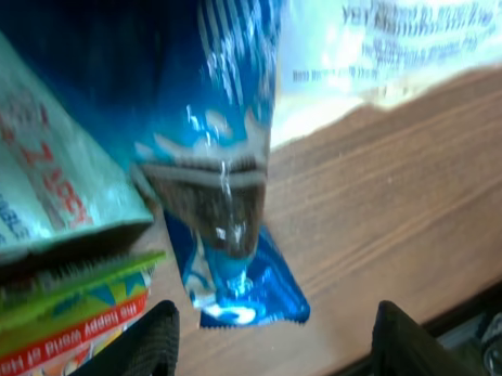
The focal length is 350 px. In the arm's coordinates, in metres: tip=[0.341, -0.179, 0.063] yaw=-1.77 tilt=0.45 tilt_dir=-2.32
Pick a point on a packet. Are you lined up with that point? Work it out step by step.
Packet: at (235, 284)
Where the gripper would land: (204, 177)
Gap right in the picture ≈ 0.000 m
Gap up in the picture ≈ -0.027 m
Picture right, in the arm's axes = (cos(yaw), sin(yaw)) = (cos(-1.77), sin(-1.77)) = (-0.198, -0.980)
Picture up, in the arm's axes = (-sin(yaw), cos(yaw)) = (0.980, -0.198)
Move = gap right * picture right + gap up * picture up = 0.000 * (-0.198, -0.980) + (-0.027) * (0.980, -0.198) = (-0.026, 0.005) m
New position = tip + move = (0.341, -0.179) + (-0.026, 0.005) = (0.315, -0.174) m
Distance to move = sqrt((-0.026)^2 + 0.005^2) = 0.026 m
Lined up (within 0.02 m)? 0.026 >= 0.02, so no
